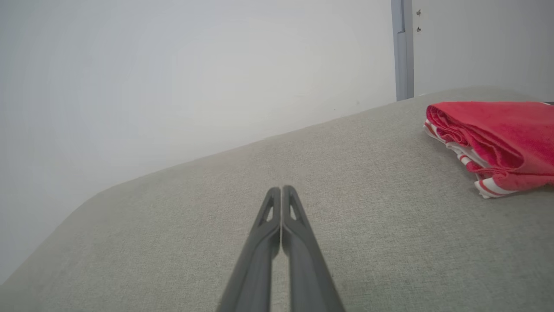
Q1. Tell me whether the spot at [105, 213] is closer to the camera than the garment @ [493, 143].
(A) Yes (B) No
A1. B

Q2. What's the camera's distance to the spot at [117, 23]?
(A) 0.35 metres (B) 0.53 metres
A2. B

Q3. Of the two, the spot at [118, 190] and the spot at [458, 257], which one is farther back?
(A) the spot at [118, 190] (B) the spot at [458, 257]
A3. A

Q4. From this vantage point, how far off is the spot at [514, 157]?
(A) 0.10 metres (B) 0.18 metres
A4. B

